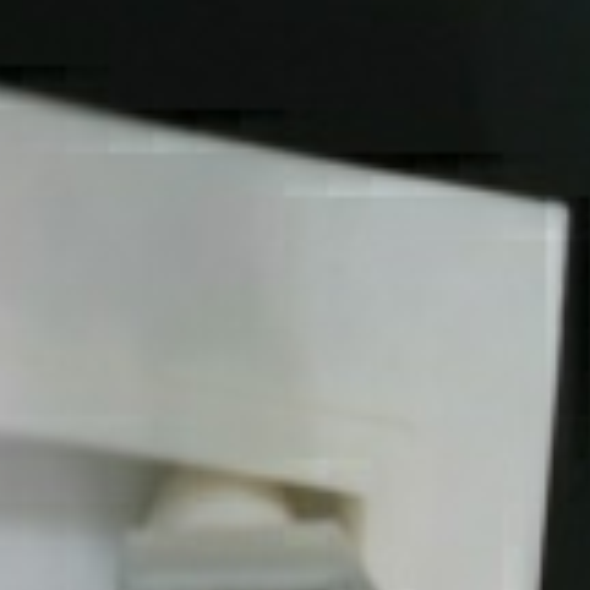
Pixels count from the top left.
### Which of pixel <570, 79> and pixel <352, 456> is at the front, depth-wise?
pixel <352, 456>

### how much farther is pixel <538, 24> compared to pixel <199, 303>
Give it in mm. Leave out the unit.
34

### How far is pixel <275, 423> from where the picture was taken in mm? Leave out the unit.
125

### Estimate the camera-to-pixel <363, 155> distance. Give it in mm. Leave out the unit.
154

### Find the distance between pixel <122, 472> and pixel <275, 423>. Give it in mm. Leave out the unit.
37

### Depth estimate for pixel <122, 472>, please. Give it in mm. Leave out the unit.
149

